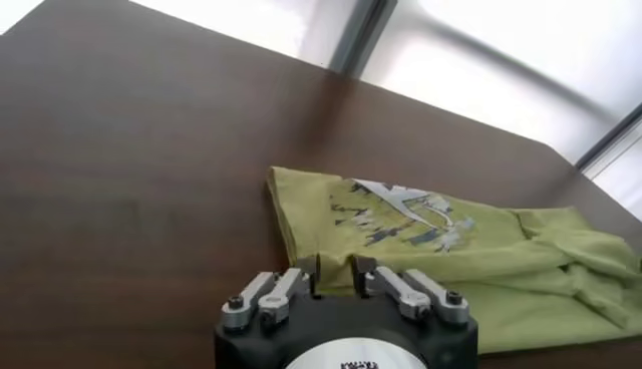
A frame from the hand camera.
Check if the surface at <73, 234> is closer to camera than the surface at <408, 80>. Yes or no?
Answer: Yes
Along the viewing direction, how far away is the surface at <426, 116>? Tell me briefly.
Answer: 0.681m from the camera.
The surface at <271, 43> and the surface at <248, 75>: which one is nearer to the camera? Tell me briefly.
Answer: the surface at <248, 75>
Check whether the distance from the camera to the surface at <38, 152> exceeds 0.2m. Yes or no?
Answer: Yes
